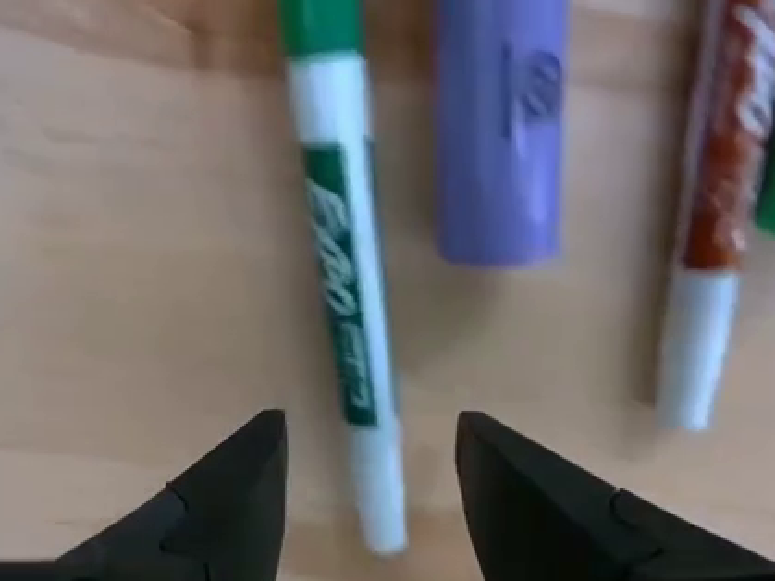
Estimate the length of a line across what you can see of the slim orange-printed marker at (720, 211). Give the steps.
Actual span ~ 1.2 cm
Edges: (678, 203), (751, 217)
Apparent span = sqrt((751 - 678)**2 + (217 - 203)**2) = 74 px
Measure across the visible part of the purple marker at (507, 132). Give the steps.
Actual span ~ 1.8 cm
Edges: (436, 130), (562, 135)
Apparent span = sqrt((562 - 436)**2 + (135 - 130)**2) = 126 px
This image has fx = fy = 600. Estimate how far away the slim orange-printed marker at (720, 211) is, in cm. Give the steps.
Depth = focal length * actual span / apparent span = 600 * 1.2 / 74 = 9.7 cm
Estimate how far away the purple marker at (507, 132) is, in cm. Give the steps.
Depth = focal length * actual span / apparent span = 600 * 1.8 / 126 = 8.6 cm
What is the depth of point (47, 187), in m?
0.099
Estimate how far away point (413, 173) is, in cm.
10.0
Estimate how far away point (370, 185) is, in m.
0.094
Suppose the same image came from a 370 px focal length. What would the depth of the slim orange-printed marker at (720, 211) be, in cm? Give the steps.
Depth = focal length * actual span / apparent span = 370 * 1.2 / 74 = 6.0 cm
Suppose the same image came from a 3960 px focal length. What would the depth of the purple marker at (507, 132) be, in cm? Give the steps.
Depth = focal length * actual span / apparent span = 3960 * 1.8 / 126 = 56.6 cm
